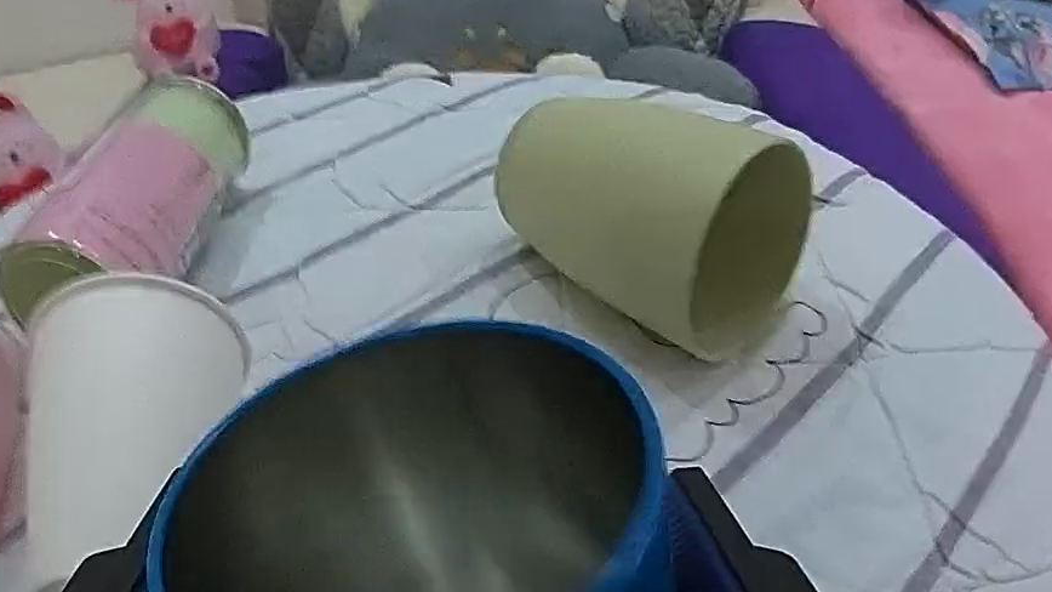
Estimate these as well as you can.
the pale green cup at 681,216 width - 7.1 cm
far object the blue metal cup at 412,561 vs the white paper cup at 136,358 - The white paper cup
distance camera to the pale green cup at 681,216 - 21.4 cm
